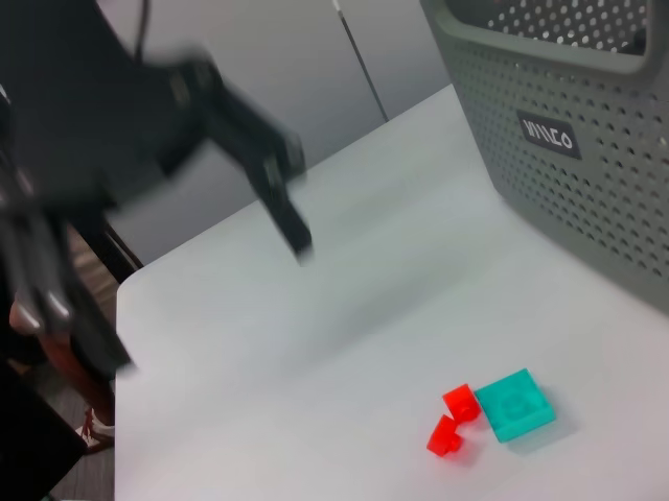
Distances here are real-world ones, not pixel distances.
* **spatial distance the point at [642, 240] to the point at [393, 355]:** 17.1 cm
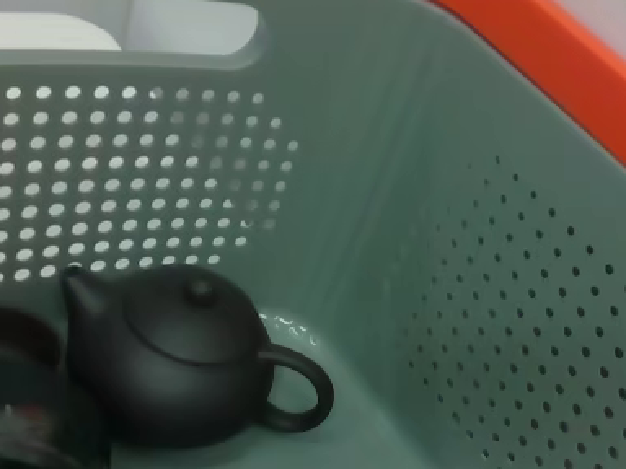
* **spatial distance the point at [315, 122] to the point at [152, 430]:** 13.5 cm
